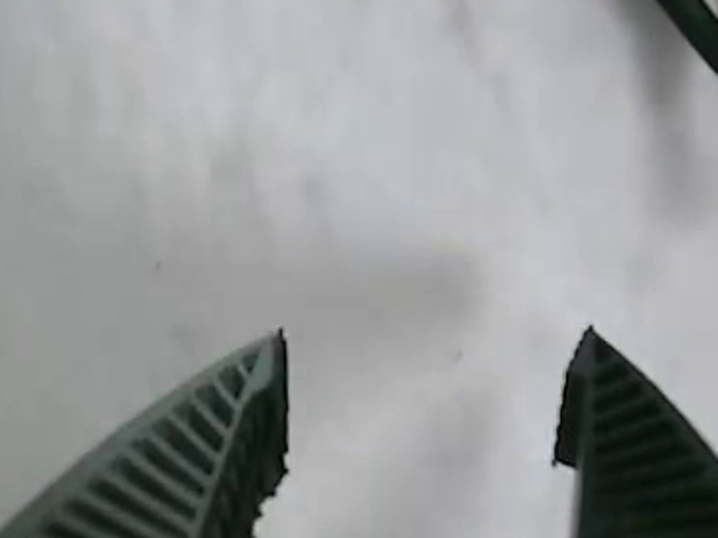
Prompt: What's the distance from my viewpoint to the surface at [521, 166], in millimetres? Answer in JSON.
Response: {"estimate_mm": 137}

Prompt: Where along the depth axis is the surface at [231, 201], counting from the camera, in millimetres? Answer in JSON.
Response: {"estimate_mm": 146}

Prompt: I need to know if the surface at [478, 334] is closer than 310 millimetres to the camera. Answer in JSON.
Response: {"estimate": true}

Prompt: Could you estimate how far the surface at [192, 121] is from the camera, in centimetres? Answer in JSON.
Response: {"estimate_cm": 14.4}

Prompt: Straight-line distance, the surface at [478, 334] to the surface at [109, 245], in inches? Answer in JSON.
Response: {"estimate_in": 2.5}

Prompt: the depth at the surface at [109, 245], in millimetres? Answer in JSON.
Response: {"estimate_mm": 151}

